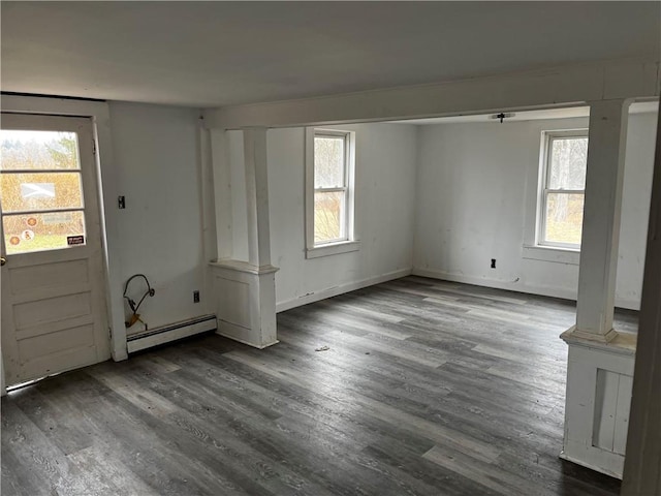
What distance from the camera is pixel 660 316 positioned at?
1.73 ft

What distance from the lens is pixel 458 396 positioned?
11.9 feet

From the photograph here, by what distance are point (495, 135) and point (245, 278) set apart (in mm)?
4023

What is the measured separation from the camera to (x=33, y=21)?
172 centimetres

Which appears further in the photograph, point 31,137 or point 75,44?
point 31,137

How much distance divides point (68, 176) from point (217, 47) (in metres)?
2.45

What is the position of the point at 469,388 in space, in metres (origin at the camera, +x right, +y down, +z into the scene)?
(1.06, 1.07, 3.76)

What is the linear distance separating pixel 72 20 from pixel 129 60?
2.24 ft

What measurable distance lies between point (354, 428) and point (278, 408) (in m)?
0.59

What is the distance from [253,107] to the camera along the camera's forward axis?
14.0ft

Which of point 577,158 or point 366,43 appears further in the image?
point 577,158

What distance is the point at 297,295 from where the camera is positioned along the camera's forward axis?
5926 mm

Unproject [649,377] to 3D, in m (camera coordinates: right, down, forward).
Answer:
(0.36, 0.15, 0.55)

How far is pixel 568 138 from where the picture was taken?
6121 millimetres

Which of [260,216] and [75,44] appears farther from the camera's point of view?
[260,216]

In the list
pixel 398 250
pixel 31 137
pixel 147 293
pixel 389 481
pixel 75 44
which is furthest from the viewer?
pixel 398 250

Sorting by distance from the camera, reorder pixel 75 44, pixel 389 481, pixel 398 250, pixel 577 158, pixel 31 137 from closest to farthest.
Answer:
pixel 75 44, pixel 389 481, pixel 31 137, pixel 577 158, pixel 398 250

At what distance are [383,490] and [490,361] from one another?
203cm

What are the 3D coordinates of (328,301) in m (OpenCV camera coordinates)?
(-0.02, 0.67, 6.16)

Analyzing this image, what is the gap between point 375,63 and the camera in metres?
2.50

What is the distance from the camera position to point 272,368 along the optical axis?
4.12m

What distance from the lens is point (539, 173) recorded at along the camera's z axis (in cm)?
629

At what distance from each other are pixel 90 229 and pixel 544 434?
374 centimetres
